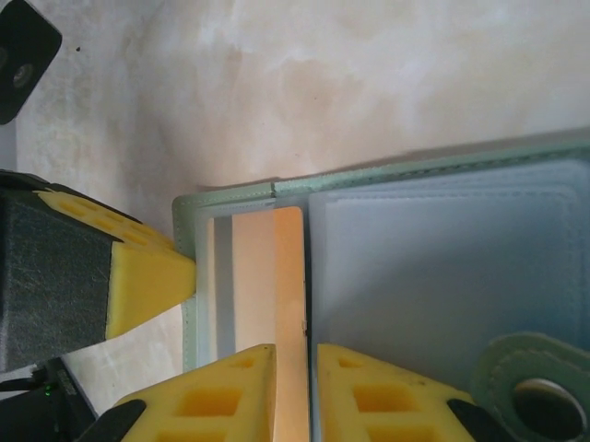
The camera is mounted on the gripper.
Prompt: Estimate the distance between the camera and the spot at pixel (580, 157). Report lengths in mm. Leave out the unit.
Response: 64

Prompt: How far from the camera would you say the spot at pixel (507, 95) is in mm? Leave out the unit.
Response: 73

Prompt: Determine whether the spot at pixel (295, 126) is located at a distance greater than 160 millimetres from the camera.
Response: No

